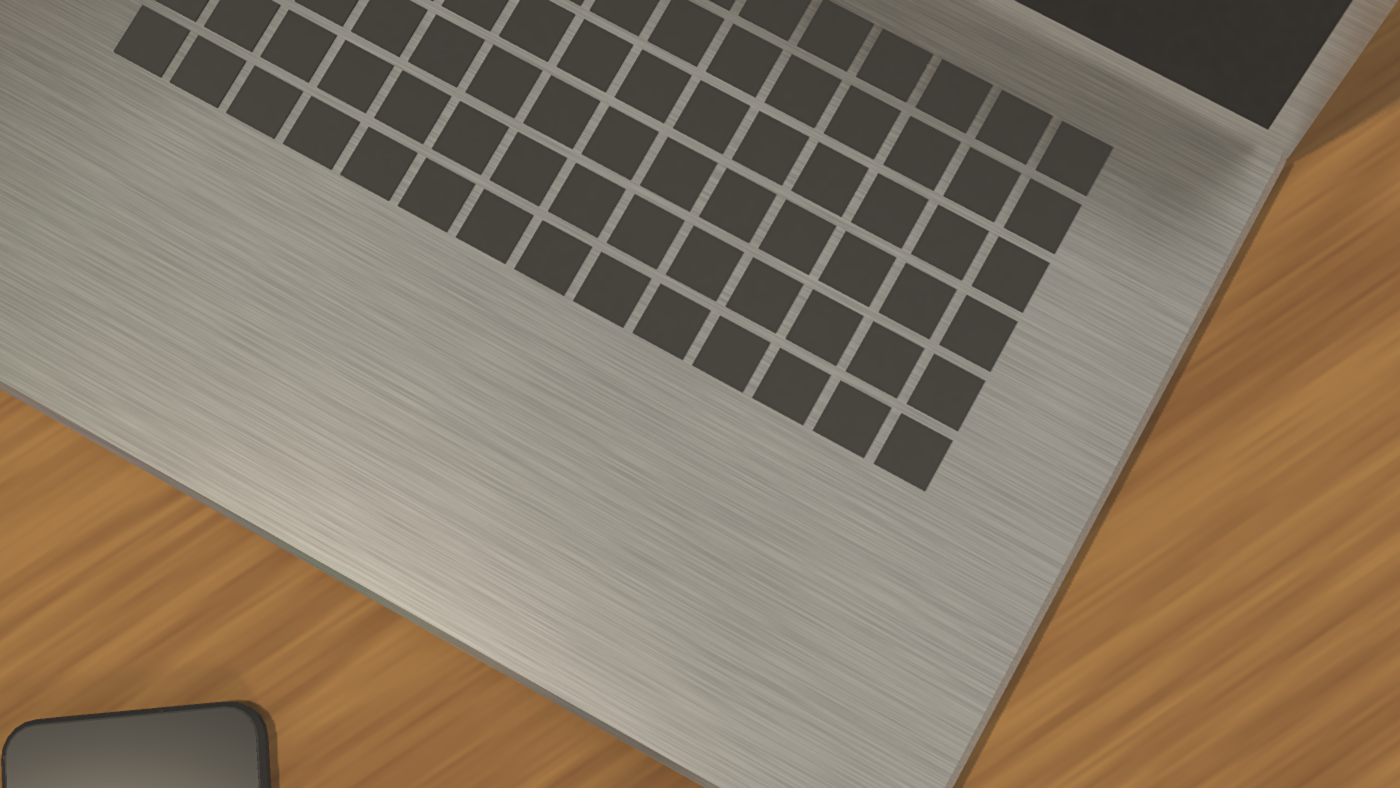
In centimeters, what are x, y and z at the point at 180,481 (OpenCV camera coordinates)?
(-14.4, 2.4, 64.8)

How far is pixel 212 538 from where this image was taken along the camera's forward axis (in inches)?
25.87

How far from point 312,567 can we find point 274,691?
3.6 centimetres

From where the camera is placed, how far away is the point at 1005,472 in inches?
25.22

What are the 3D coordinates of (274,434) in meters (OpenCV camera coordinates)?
(-0.118, 0.011, 0.650)

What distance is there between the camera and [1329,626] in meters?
0.64

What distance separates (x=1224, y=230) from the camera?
2.135 ft

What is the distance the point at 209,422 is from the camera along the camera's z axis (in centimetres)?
65.1

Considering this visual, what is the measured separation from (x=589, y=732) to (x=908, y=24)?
218mm

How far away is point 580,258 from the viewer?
0.66 m

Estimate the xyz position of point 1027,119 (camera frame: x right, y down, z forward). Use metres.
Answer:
(0.092, -0.077, 0.658)

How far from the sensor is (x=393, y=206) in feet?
2.17

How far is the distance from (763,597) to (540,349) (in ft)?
0.30

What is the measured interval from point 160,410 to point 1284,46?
12.54 inches

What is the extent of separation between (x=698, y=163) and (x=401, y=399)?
0.11 m

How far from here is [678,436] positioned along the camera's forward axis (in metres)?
0.65

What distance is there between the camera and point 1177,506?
64.9 centimetres

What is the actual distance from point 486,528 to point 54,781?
136 millimetres
